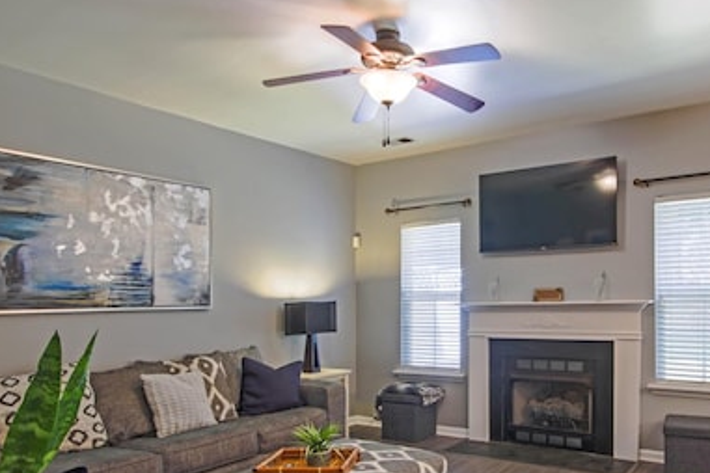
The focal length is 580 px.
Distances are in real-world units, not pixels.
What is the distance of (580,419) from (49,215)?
12.9 ft

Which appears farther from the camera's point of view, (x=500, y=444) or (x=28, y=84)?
(x=500, y=444)

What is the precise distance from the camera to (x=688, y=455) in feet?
11.1

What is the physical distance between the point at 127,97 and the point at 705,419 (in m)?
4.47

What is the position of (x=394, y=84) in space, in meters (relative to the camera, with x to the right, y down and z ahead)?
(0.20, -0.73, 2.82)

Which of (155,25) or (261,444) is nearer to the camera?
(155,25)

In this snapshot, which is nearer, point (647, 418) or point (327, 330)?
point (647, 418)

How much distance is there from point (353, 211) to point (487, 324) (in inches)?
75.4

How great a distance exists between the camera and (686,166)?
3.92 m

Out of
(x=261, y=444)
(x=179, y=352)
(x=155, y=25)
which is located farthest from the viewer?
(x=179, y=352)

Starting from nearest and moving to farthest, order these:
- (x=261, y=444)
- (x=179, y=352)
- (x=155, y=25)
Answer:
(x=155, y=25)
(x=261, y=444)
(x=179, y=352)

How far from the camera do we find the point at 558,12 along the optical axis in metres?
2.69

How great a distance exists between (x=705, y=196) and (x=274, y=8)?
3107 mm

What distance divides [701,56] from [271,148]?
11.2 feet

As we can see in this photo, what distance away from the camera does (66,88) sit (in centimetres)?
399

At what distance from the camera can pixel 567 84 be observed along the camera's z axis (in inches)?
143

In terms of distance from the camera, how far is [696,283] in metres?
3.83

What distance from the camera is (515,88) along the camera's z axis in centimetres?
373

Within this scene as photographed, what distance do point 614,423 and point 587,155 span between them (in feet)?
6.88

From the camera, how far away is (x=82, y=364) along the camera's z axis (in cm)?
100

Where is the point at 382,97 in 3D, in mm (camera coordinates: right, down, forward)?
(151, -676, 2883)

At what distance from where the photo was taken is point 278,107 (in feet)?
14.0

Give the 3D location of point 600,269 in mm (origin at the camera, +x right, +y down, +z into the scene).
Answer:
(1936, 255, 4319)
